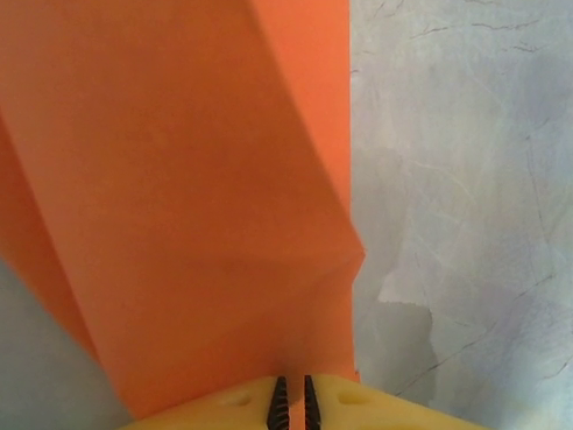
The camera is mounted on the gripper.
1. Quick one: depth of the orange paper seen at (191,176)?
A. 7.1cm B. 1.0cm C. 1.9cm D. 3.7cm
A
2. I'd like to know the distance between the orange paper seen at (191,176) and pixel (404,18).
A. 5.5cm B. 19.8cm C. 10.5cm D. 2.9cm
A
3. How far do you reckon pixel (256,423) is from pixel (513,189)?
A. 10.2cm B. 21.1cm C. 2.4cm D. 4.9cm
A
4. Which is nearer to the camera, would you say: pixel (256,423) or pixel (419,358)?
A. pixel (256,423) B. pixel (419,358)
A
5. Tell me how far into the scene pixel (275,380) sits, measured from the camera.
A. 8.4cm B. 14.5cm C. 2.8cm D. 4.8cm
A
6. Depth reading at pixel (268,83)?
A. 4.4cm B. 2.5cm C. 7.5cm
C
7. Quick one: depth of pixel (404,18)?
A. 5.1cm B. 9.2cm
B
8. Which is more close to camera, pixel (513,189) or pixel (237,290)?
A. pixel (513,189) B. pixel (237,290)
B
